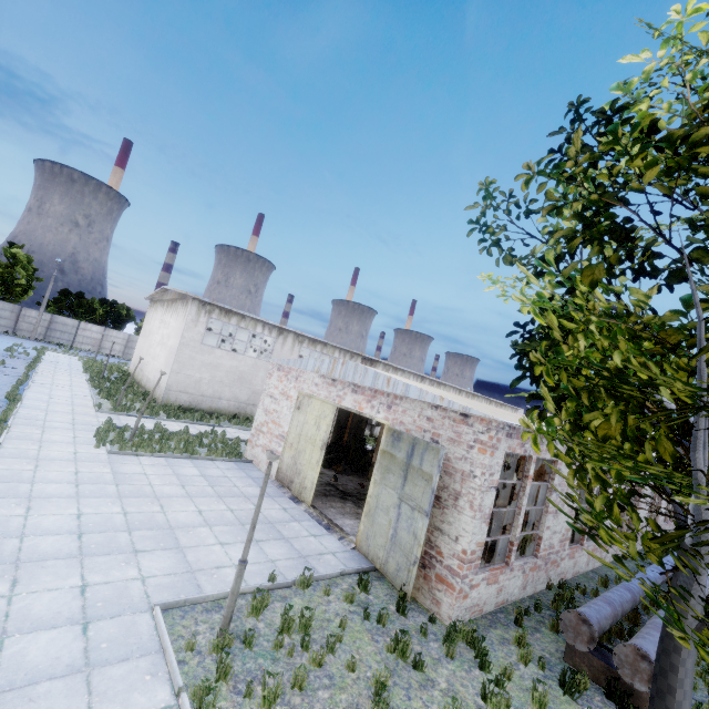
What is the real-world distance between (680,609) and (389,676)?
4.72 meters

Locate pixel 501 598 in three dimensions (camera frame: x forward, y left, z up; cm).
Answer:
(988, -409, -681)

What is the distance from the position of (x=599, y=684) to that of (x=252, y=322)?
25.9 meters

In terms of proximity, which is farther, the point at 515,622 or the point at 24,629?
the point at 515,622

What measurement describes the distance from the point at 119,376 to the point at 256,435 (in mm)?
23785

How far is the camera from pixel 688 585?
3.51 m

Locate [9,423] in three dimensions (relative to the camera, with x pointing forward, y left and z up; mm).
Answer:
(13492, 13134, -2635)

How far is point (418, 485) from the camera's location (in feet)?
31.1

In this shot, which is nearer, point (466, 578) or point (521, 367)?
point (521, 367)

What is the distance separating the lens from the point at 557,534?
39.7 feet

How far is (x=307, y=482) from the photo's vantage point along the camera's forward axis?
44.9 feet

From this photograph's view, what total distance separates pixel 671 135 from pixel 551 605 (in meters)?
12.9

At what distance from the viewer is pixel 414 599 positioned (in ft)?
30.0

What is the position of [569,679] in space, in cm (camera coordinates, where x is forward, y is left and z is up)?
(706, -429, -648)

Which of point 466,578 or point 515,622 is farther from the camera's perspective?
point 515,622

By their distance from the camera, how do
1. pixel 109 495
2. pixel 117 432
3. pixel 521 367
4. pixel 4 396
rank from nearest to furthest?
pixel 521 367 → pixel 109 495 → pixel 117 432 → pixel 4 396

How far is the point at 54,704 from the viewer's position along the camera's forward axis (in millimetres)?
4559

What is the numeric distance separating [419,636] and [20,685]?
6.84 m

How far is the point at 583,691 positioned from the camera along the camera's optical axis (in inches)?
275

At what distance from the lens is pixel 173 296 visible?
97.5 ft

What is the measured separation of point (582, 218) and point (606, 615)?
1032cm

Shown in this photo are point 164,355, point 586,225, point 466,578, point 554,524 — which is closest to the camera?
point 586,225

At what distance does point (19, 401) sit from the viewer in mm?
16531
